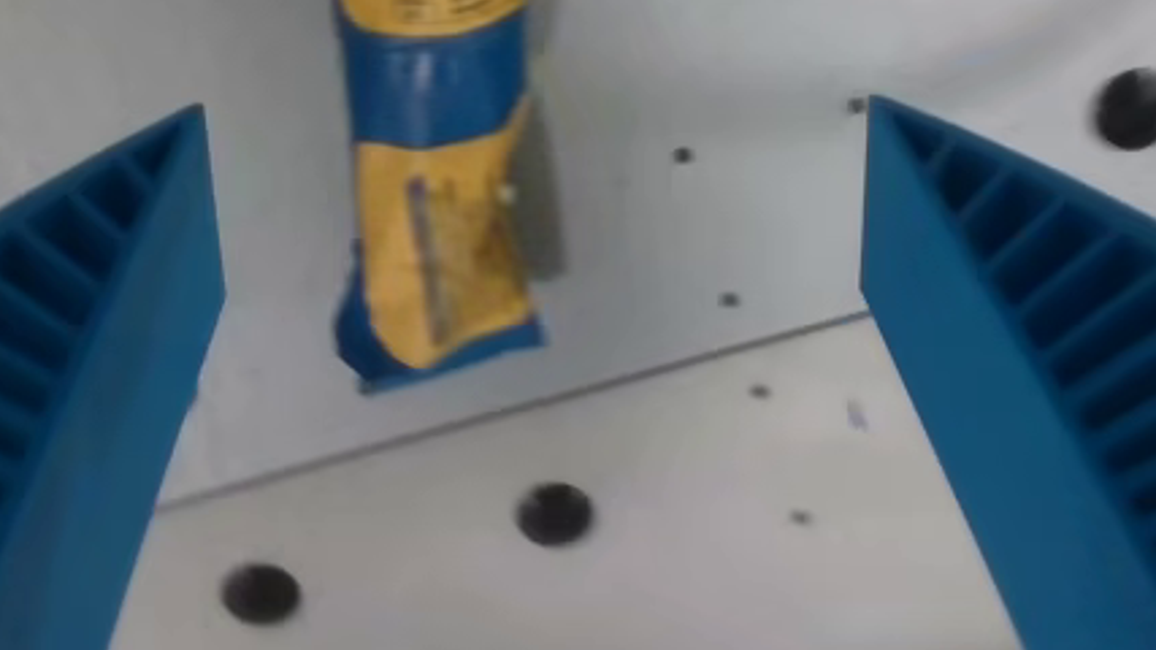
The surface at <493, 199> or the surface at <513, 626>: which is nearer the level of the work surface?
the surface at <513, 626>
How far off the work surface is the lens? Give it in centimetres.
29.0 cm
